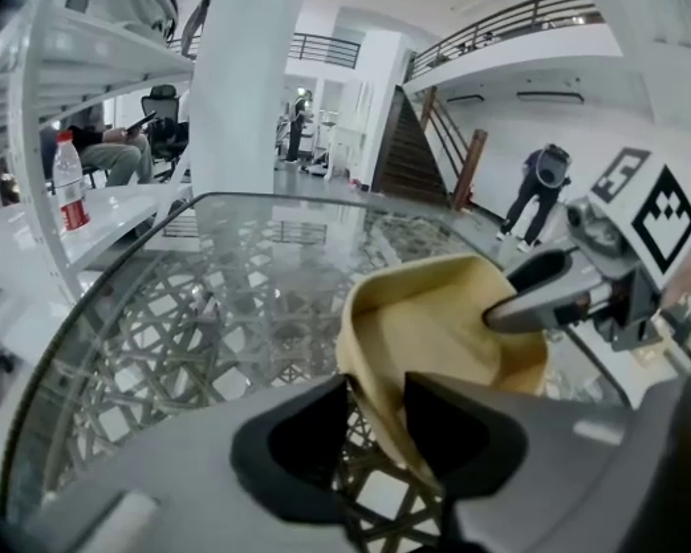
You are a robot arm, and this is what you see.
Prompt: Tell me the distance from the viewpoint to pixel (374, 190).
Response: 2.42 metres, roughly.

Prompt: Is pixel (429, 244) nearer the camera than pixel (280, 227) is? (yes/no)
Response: no

Prompt: Tell me which of pixel (334, 171) and pixel (305, 369) is more distant from the lens.
Response: Pixel (334, 171), it's more distant.

